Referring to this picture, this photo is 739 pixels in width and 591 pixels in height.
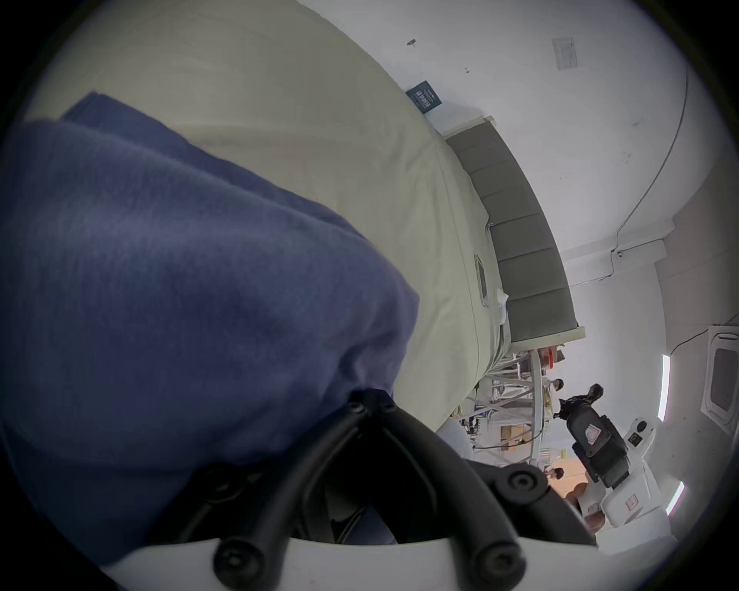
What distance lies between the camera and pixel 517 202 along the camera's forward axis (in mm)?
747

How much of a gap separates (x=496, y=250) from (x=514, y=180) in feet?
1.18

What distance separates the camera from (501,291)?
668mm

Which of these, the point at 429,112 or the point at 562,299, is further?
the point at 429,112

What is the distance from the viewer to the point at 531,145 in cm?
101.6

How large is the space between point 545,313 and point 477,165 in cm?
74.7

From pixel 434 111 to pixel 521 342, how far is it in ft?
4.02

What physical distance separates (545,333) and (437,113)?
3.992 ft

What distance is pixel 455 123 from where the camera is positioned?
95.4 centimetres

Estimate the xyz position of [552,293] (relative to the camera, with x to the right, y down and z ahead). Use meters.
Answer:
(0.691, -0.010, 0.640)

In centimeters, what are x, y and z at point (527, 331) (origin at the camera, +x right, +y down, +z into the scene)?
(59.3, 13.4, 68.3)

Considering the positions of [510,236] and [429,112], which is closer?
[510,236]

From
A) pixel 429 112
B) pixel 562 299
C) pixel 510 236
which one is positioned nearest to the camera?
pixel 562 299

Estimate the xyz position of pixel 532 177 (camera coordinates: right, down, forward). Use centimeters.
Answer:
(139.3, -101.7, 135.4)

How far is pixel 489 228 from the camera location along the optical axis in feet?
2.66

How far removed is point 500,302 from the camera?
2.109ft

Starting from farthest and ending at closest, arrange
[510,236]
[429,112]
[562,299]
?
[429,112], [510,236], [562,299]

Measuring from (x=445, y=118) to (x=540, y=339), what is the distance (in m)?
1.23

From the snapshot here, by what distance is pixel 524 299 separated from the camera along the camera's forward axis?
2.307 feet

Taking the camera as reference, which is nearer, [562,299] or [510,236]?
[562,299]

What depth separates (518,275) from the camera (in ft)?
2.38

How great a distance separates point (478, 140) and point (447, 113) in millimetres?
248

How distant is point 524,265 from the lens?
715 millimetres
